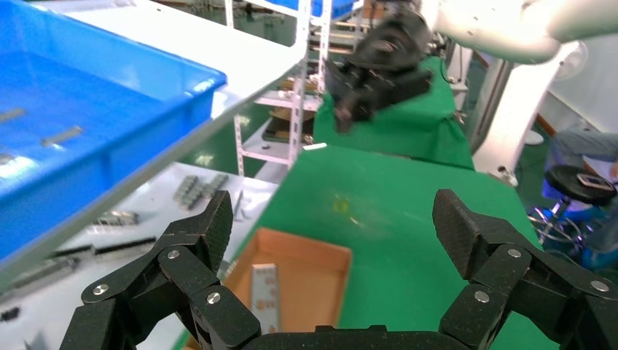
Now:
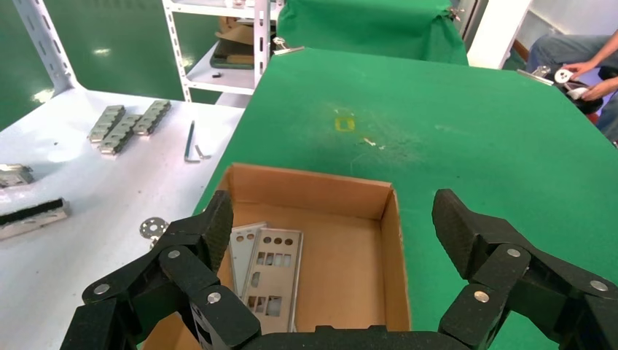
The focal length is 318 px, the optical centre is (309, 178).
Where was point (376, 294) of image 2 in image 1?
[330, 314]
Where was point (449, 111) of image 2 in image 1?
[419, 203]
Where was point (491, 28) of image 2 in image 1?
[504, 123]
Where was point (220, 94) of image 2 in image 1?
[265, 163]
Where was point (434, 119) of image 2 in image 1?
[406, 208]
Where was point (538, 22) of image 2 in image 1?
[570, 113]
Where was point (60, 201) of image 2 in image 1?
[153, 238]
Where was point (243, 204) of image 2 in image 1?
[263, 253]
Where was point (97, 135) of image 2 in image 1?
[178, 195]
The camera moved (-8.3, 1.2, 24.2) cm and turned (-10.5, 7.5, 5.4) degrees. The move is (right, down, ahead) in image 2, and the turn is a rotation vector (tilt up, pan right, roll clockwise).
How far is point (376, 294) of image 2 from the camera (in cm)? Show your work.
Match in image 1: (330, 314)
Lens distortion: small
With the camera's turn undone = (330, 314) rotated by (10.5, -7.5, -5.4) degrees = (298, 249)
Disparity in x = 298 - 376 = -78 px
Pixels from centre = 298 - 309 = -11 px
Depth = (focal length × move right - pixels from centre × move ahead) / disparity = (318 × (-8.3) - (-11) × 24.2) / (-78) = (-2639.4 - (-266.2)) / (-78) = -2373.2 / (-78) = 30.4 cm
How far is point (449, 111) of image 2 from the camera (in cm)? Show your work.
Match in image 1: (419, 203)
Lens distortion: small
With the camera's turn undone = (419, 203) rotated by (10.5, -7.5, -5.4) degrees = (374, 136)
Disparity in x = 374 - 449 = -75 px
Pixels from centre = 374 - 309 = 65 px
Depth = (focal length × move right - pixels from centre × move ahead) / disparity = (318 × (-8.3) - 65 × 24.2) / (-75) = (-2639.4 - 1573) / (-75) = -4212.4 / (-75) = 56.2 cm
